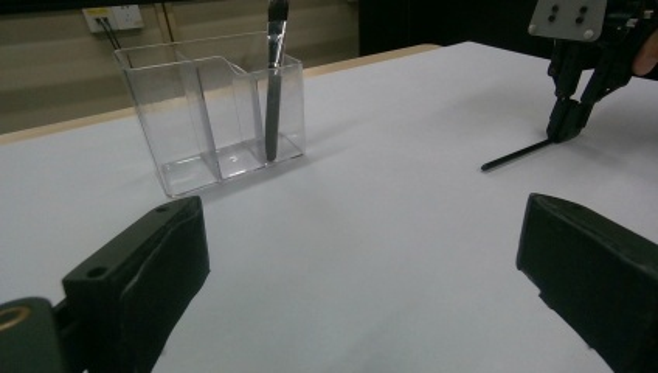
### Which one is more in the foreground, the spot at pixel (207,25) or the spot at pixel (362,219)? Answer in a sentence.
When the spot at pixel (207,25) and the spot at pixel (362,219) are compared by distance to the camera, the closer is the spot at pixel (362,219).

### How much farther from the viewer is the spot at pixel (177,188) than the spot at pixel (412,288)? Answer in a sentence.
Relative to the spot at pixel (412,288), the spot at pixel (177,188) is further back by 2.6 inches.

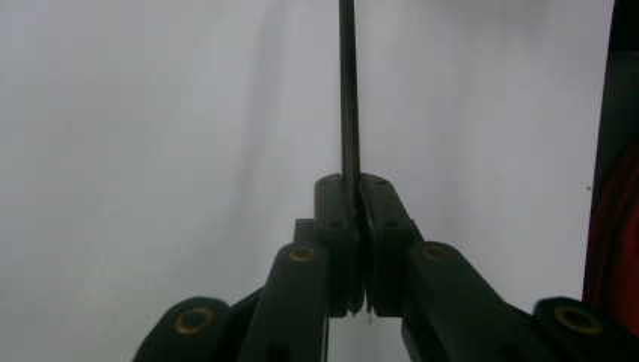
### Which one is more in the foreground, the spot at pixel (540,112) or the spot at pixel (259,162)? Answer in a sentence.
When the spot at pixel (540,112) and the spot at pixel (259,162) are compared by distance to the camera, the closer is the spot at pixel (259,162).

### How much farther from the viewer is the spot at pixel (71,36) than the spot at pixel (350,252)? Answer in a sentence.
Relative to the spot at pixel (350,252), the spot at pixel (71,36) is further back by 3.2 inches.

